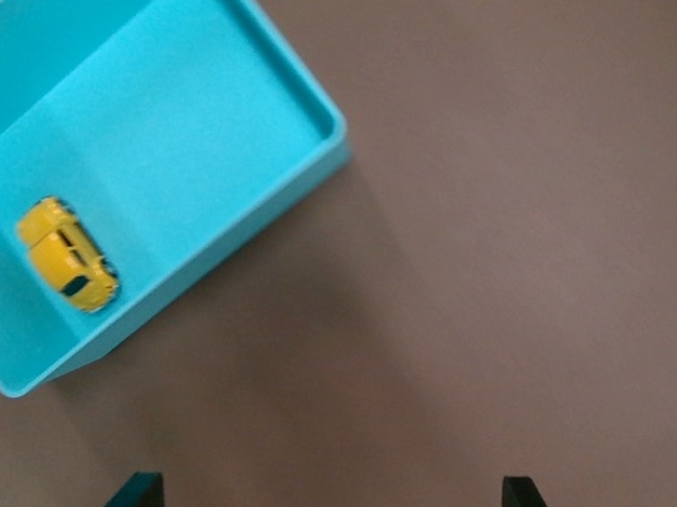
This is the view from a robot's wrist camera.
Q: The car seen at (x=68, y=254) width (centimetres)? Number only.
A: 4.9
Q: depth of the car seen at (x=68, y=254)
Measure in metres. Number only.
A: 0.480
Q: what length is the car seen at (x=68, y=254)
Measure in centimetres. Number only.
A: 10.3
